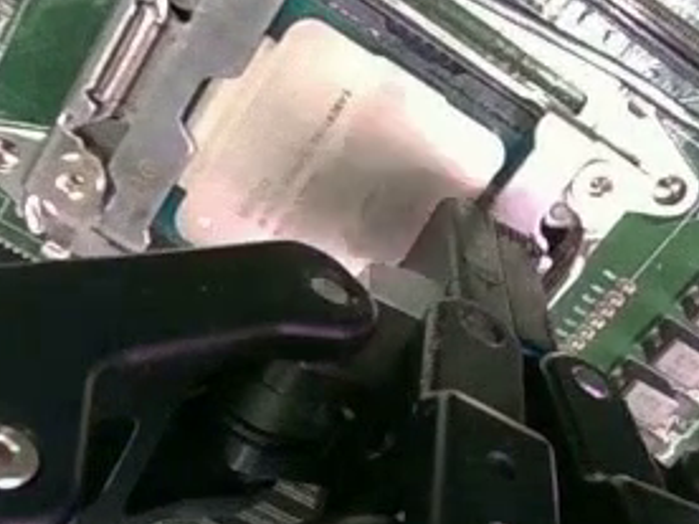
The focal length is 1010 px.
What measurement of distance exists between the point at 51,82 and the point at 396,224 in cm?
5.9

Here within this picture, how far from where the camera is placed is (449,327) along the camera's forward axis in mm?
120

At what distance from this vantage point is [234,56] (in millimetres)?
153

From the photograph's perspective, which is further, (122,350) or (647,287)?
(647,287)

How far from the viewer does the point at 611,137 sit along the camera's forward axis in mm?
161

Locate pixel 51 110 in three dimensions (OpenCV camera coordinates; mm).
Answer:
(-48, -24, 166)

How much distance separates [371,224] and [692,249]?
0.056 m

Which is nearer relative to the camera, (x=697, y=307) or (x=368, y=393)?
(x=368, y=393)

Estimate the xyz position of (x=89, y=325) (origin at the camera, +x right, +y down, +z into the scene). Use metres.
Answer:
(-0.023, 0.006, 0.090)

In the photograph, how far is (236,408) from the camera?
0.354 ft

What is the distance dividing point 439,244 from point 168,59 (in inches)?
1.95

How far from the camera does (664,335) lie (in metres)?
0.175

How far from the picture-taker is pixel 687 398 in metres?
0.184

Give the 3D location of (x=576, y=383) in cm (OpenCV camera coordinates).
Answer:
(2.9, 1.5, 12.5)

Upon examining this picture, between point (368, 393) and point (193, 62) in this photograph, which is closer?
point (368, 393)

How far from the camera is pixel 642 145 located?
16.2cm

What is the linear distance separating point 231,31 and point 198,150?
20 millimetres

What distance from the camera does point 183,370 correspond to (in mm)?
96

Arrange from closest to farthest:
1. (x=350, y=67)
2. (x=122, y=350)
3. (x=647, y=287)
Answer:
1. (x=122, y=350)
2. (x=350, y=67)
3. (x=647, y=287)

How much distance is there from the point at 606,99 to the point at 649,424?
6.1 cm

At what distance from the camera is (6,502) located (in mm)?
69

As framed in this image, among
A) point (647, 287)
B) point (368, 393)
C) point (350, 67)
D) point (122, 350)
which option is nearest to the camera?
point (122, 350)
